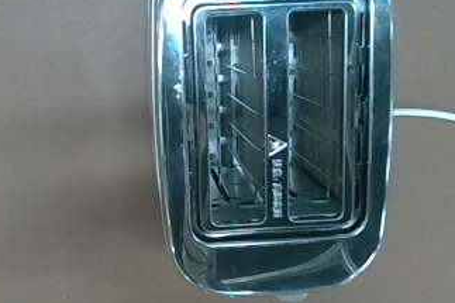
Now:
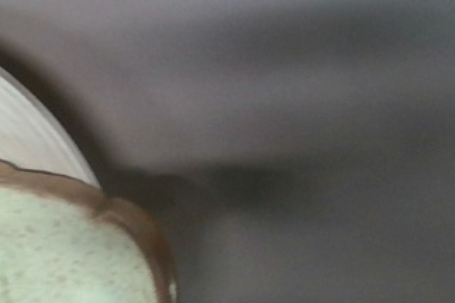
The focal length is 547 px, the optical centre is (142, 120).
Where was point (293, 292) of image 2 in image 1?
[31, 221]
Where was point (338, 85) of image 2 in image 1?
[46, 101]
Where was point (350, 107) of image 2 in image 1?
[52, 113]
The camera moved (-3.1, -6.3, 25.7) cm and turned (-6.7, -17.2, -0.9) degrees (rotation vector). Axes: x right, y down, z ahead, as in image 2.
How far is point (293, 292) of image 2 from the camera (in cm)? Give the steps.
In image 1: (31, 221)
Lens distortion: small
Corrected for the turn = (31, 221) rotated by (6.7, 17.2, 0.9) degrees = (196, 154)
Shift in y = 154 − 292 = -138 px
Pixels from centre = 154 − 120 = 34 px
Depth = (focal length × move down − pixels from centre × move ahead) ÷ shift = (547 × (-6.3) − 34 × 25.7) ÷ (-138) = (-3446.1 − 873.8) ÷ (-138) = -4319.9 ÷ (-138) = 31.3 cm
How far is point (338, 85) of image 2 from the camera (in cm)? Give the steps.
In image 1: (46, 101)
Lens distortion: small
Corrected for the turn = (46, 101) rotated by (6.7, 17.2, 0.9) degrees = (212, 36)
Shift in x = 212 − 338 = -126 px
Pixels from centre = 212 − 142 = 70 px
Depth = (focal length × move right − pixels from centre × move ahead) ÷ shift = (547 × (-3.1) − 70 × 25.7) ÷ (-126) = (-1695.7 − 1799) ÷ (-126) = -3494.7 ÷ (-126) = 27.7 cm
